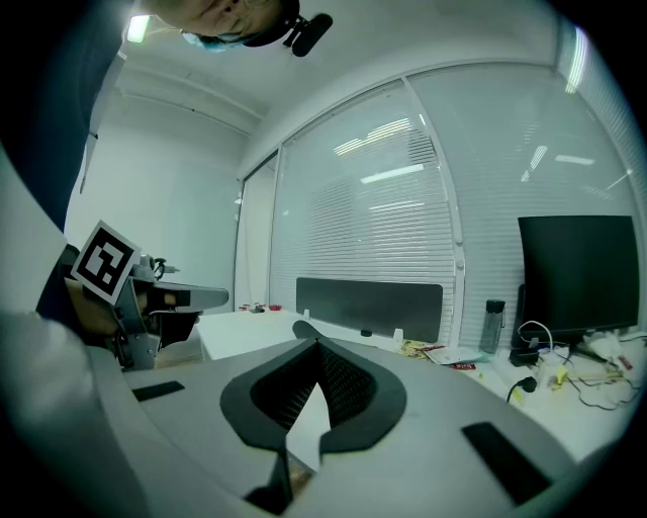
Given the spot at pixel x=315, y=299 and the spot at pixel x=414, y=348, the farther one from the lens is the spot at pixel x=315, y=299.
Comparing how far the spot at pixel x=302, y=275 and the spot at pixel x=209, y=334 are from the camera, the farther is the spot at pixel x=302, y=275.
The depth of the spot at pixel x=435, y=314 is 50.1cm.
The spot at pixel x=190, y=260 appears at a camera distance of 152.1cm.
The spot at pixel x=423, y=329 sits 52.5cm from the camera.
